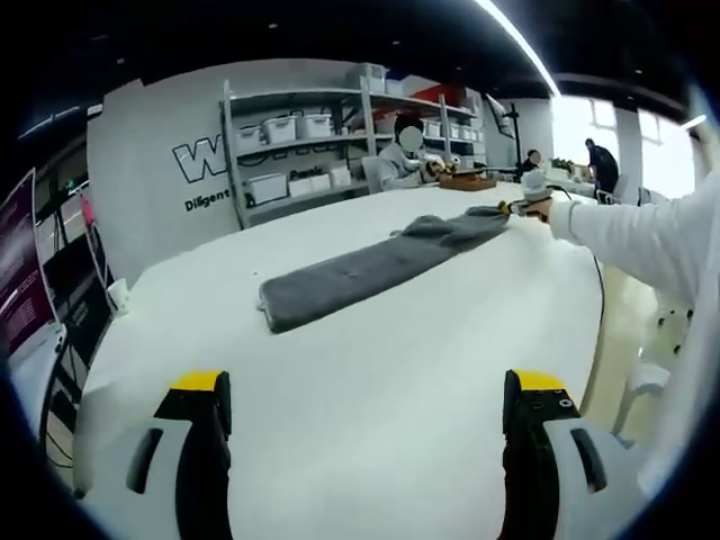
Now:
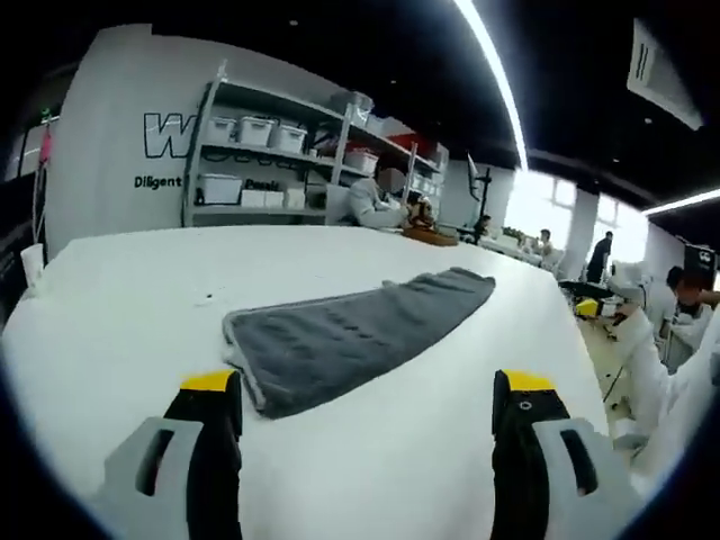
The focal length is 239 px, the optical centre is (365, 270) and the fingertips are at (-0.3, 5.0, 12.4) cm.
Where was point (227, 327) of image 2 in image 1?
[261, 289]
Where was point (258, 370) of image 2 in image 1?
[273, 309]
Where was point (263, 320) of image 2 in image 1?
[285, 279]
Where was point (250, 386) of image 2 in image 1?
[268, 319]
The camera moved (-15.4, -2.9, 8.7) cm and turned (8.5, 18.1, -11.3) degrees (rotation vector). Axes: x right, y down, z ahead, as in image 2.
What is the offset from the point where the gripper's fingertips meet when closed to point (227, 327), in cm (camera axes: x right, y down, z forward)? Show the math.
Match in image 1: (261, 289)
Lens distortion: too large to triangulate
Depth ≈ 23.9 cm
Right of the camera ≈ -15.9 cm
Down from the camera ≈ 6.7 cm
From the fingertips = (right, down, depth) - fingertips = (-15.9, 6.7, 23.9) - (-0.3, 5.0, 12.4) = (-15.6, 1.7, 11.5) cm
If I closed now, would that point be between the fingertips? no
